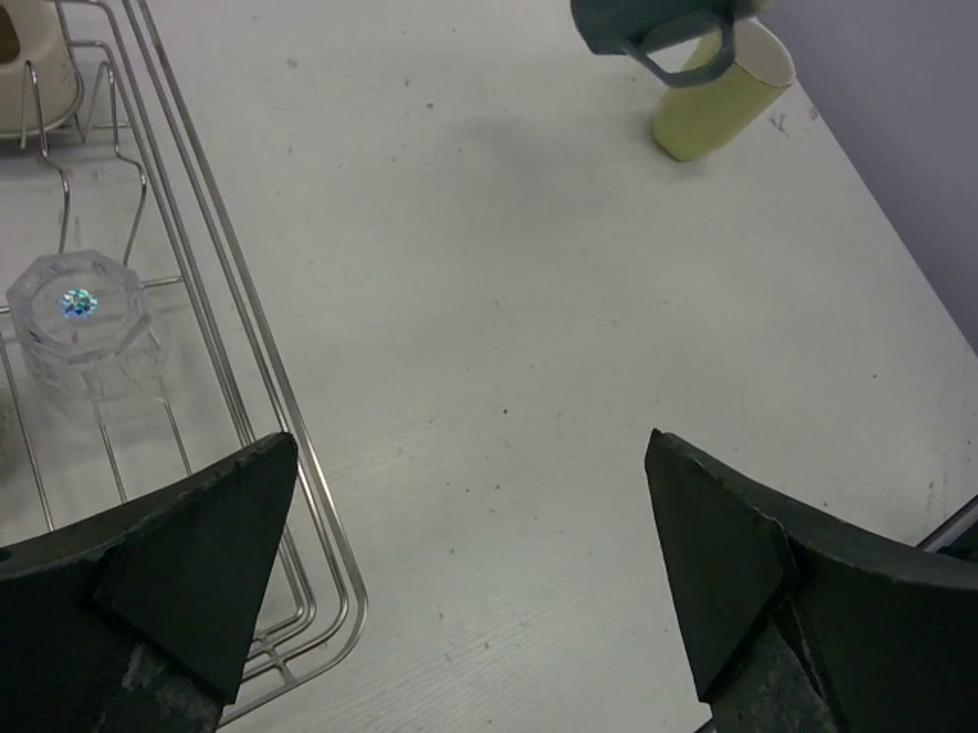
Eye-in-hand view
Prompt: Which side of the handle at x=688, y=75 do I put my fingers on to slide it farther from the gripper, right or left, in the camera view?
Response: Left.

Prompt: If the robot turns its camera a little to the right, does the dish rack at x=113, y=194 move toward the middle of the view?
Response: No.

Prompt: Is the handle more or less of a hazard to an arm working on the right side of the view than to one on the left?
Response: More.

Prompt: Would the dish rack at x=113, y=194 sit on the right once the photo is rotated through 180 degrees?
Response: Yes.

